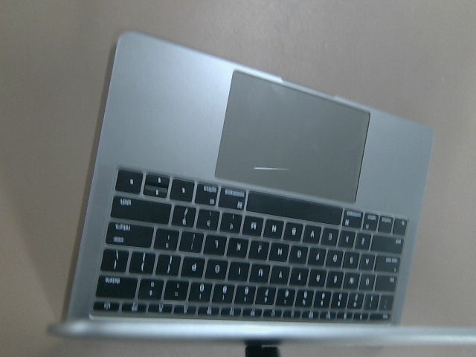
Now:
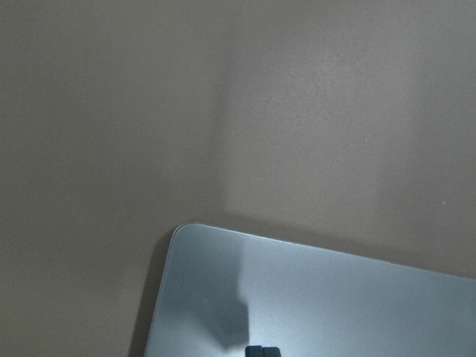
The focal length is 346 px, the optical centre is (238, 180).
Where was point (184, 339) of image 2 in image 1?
[133, 120]
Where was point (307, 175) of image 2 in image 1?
[223, 14]
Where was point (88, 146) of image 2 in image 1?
out of view
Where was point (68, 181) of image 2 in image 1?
out of view
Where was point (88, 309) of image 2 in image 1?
[62, 94]
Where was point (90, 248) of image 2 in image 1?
[60, 49]
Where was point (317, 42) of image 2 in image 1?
out of view
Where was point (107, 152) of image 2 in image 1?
out of view
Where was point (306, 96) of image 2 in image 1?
out of view
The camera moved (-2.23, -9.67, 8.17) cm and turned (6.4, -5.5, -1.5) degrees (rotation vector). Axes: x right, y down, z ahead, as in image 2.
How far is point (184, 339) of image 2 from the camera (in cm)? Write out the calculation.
Same point in image 1: (133, 120)
Lens distortion: small
Corrected for the turn = (133, 120) rotated by (-6.4, 5.5, 1.5) degrees = (171, 158)
Disparity in y = 158 - 339 = -181 px
Pixels from centre = 158 - 180 = -22 px
Depth = (focal length * move down - pixels from centre * move ahead) / disparity = (346 * (-9.67) - (-22) * 8.17) / (-181) = (-3345.82 - (-179.74)) / (-181) = -3166.08 / (-181) = 17.5 cm
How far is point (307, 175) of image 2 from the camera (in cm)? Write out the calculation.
Same point in image 1: (223, 14)
Lens distortion: small
Corrected for the turn = (223, 14) rotated by (-6.4, 5.5, 1.5) degrees = (260, 59)
Disparity in y = 59 - 175 = -116 px
Pixels from centre = 59 - 180 = -121 px
Depth = (focal length * move down - pixels from centre * move ahead) / disparity = (346 * (-9.67) - (-121) * 8.17) / (-116) = (-3345.82 - (-988.57)) / (-116) = -2357.25 / (-116) = 20.3 cm
